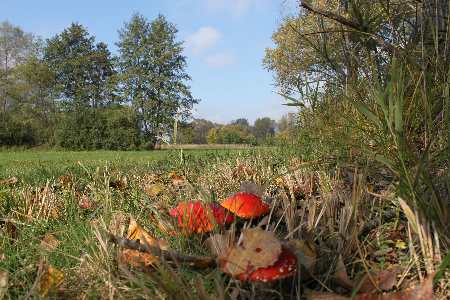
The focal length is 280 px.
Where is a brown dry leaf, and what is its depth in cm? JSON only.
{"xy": [367, 283], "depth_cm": 40.8}
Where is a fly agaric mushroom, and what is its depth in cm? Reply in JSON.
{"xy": [270, 271], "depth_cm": 37.1}
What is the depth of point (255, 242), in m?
0.406
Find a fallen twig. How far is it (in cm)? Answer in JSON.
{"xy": [154, 248], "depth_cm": 43.3}
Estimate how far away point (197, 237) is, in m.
0.519
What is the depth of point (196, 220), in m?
0.515
